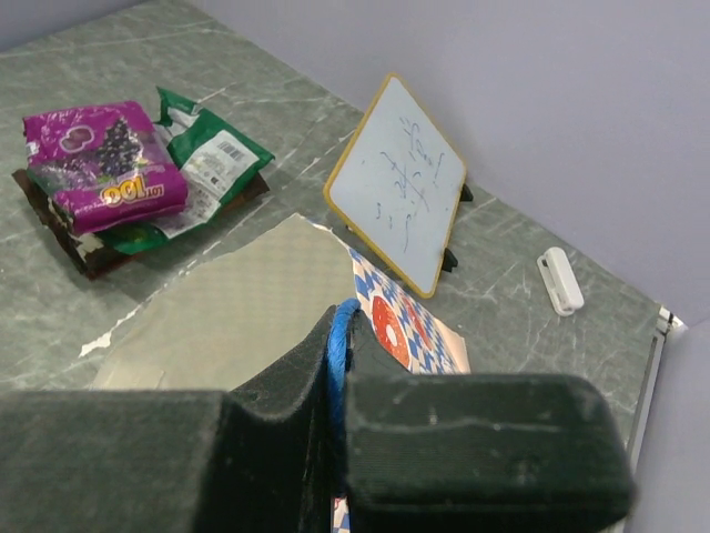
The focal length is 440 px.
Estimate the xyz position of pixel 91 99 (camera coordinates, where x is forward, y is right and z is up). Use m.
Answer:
(0.683, -0.431, 0.260)

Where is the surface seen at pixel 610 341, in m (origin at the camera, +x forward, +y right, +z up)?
(0.657, 0.376, -0.118)

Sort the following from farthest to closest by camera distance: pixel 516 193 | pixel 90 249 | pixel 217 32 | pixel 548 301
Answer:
pixel 217 32 → pixel 516 193 → pixel 548 301 → pixel 90 249

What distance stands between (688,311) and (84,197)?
2.897 ft

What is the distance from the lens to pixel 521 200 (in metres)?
0.755

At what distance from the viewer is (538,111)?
0.645 metres

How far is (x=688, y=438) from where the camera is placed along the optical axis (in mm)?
559

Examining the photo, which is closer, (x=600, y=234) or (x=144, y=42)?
(x=600, y=234)

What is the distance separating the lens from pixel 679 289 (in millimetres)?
689

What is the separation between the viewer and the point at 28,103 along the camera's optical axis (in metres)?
0.651

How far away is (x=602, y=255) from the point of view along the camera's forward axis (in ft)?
2.403

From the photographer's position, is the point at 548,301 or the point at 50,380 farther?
the point at 548,301

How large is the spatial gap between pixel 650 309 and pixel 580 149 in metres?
0.295

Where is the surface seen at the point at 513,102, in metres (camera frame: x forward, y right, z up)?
(0.659, 0.228, 0.244)

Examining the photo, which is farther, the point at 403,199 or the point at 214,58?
the point at 214,58

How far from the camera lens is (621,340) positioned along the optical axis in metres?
0.662

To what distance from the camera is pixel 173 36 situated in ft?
2.669

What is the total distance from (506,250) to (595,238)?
15.5cm

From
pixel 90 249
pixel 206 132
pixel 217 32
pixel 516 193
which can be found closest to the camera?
pixel 90 249

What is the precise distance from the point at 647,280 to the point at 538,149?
285 mm

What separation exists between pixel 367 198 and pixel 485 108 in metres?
0.287

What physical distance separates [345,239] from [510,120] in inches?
12.56

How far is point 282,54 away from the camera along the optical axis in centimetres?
84.6
